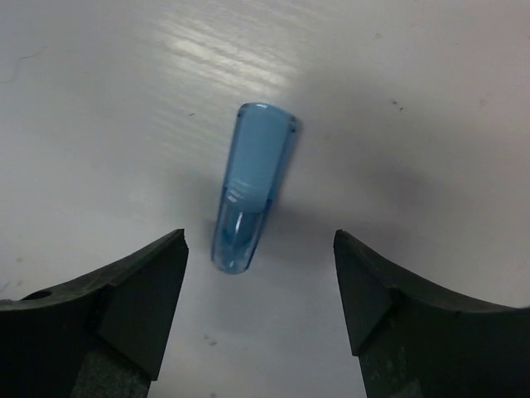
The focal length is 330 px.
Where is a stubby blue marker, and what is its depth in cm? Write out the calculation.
Location: (250, 186)
Edges: (233, 273), (271, 105)
Size in pixels = √((271 − 233)² + (273 − 105)²) = 172 px
Actual size ≈ 8.4 cm
Depth = focal length × actual size / size in pixels = 330 × 8.4 / 172 = 16.1 cm
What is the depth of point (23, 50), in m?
0.150
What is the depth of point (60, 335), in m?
0.063
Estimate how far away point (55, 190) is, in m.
0.168
